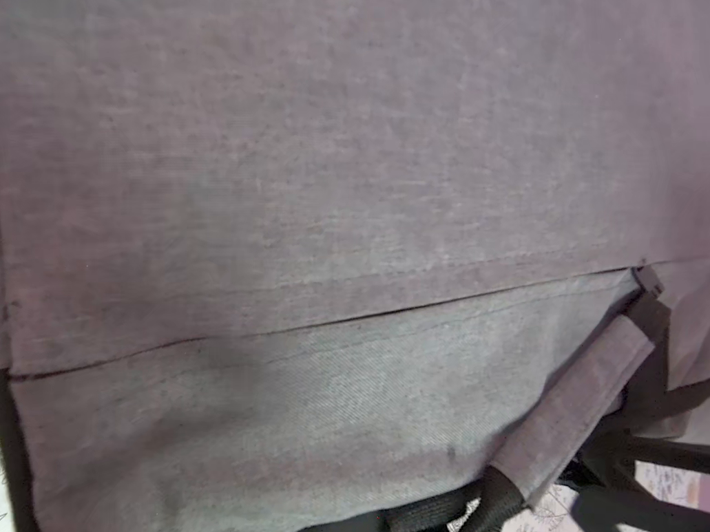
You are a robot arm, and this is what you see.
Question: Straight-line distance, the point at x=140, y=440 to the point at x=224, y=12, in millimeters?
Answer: 92 mm

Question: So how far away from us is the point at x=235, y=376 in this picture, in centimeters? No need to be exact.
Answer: 11 cm

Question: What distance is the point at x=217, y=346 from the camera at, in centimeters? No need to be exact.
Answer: 11 cm

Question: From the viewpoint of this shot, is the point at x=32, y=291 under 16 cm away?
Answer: Yep

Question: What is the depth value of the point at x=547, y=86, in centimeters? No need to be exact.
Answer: 18 cm

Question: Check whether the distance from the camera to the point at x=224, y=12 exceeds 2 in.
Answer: Yep

